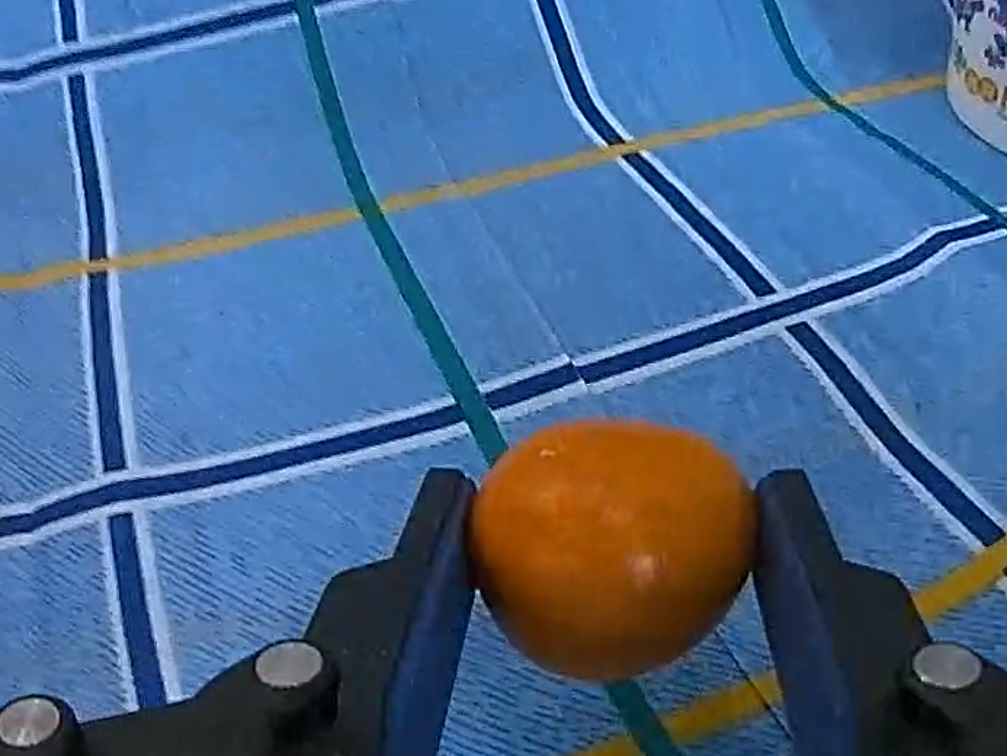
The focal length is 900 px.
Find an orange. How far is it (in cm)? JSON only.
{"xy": [611, 532], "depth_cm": 9.9}
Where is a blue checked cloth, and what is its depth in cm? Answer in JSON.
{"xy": [143, 388], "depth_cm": 18.0}
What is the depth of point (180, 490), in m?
0.162
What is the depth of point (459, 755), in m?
0.128
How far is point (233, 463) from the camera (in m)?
0.168
